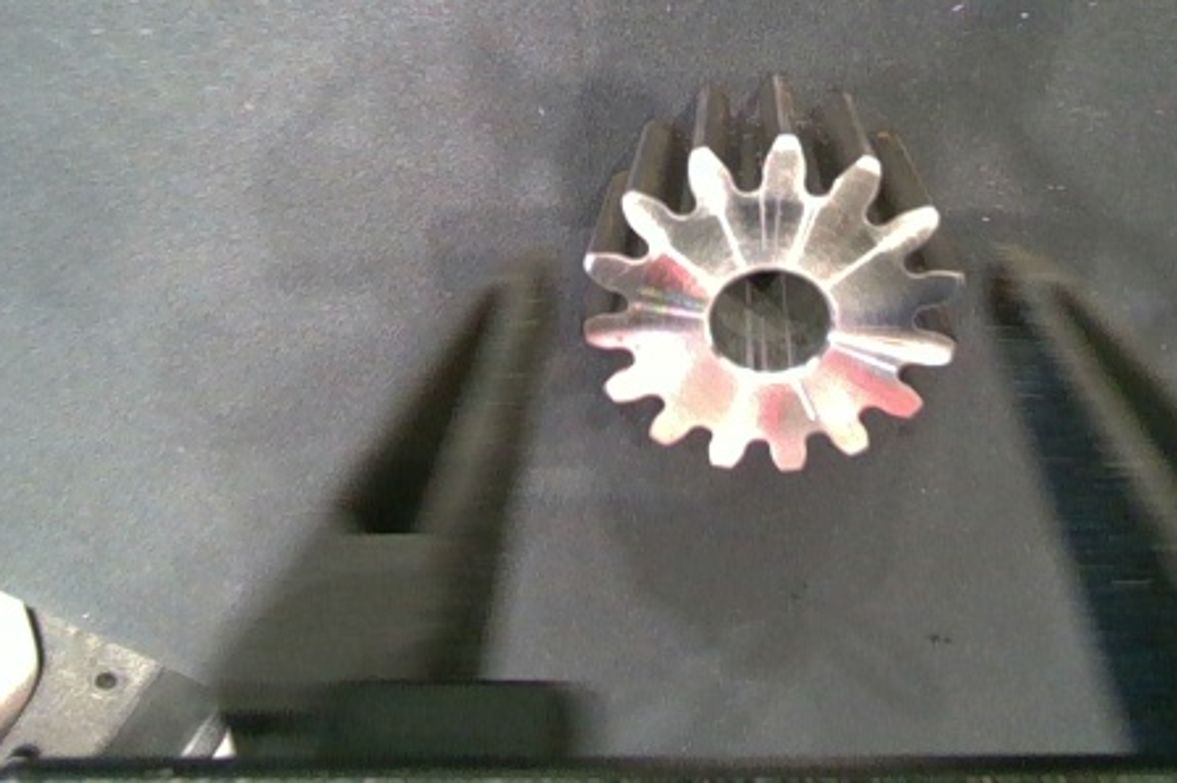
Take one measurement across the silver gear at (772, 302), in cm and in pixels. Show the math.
Real size ≈ 3.9 cm
Opposite edges: (626, 302), (944, 302)
Size in the image = 944 − 626 = 318 px
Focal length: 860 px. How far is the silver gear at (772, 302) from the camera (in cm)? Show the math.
Distance = focal length × real size ÷ size in the image = 860 × 3.9 ÷ 318 = 10.5 cm
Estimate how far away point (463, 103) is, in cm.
13.0
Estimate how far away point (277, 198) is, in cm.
13.9
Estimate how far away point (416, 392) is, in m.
0.10
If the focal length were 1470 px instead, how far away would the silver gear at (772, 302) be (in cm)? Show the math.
Distance = focal length × real size ÷ size in the image = 1470 × 3.9 ÷ 318 = 18.0 cm
